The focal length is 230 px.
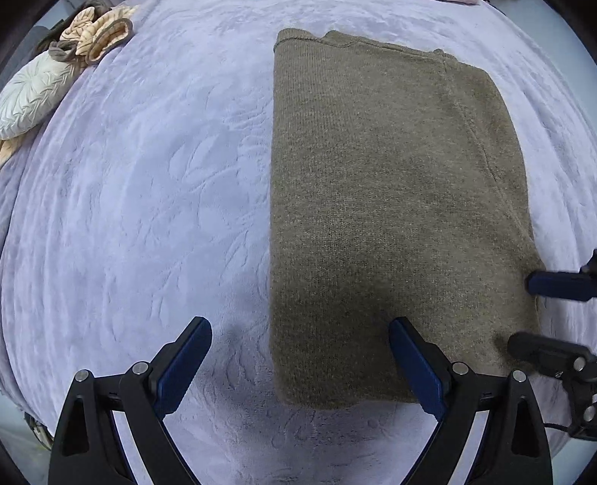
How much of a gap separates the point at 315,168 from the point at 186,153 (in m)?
0.119

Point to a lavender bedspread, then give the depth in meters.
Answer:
(146, 207), 0.167 meters

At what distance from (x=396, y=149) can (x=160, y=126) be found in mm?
219

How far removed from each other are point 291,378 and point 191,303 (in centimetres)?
8.5

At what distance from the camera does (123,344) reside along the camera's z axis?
0.469 ft

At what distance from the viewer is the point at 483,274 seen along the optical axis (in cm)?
11.4

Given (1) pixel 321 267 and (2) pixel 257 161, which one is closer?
(1) pixel 321 267

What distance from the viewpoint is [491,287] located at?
0.111 metres

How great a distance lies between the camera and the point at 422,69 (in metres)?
0.151

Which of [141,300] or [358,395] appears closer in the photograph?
[358,395]

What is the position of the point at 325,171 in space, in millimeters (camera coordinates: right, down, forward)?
(15, -40, 129)

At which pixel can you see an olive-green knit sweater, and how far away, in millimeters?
(393, 207), 123 millimeters

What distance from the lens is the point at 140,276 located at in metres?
0.155

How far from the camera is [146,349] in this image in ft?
0.463

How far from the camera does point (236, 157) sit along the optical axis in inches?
6.51

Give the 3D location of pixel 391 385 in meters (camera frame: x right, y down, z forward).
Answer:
(0.053, 0.079, 0.106)

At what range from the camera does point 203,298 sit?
14.7cm

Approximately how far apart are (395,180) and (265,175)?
0.284 ft

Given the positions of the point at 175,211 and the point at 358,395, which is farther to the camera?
the point at 175,211
